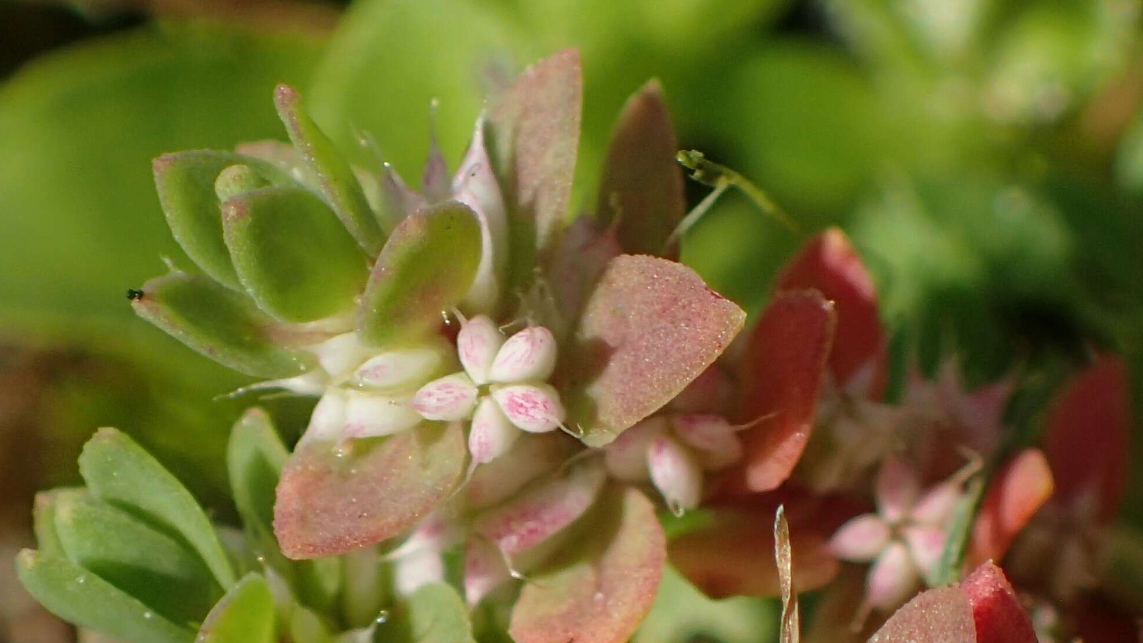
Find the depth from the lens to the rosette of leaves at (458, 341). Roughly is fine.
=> 6 centimetres
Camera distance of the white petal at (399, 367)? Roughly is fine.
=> 6 centimetres
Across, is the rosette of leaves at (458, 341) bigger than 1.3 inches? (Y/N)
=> N
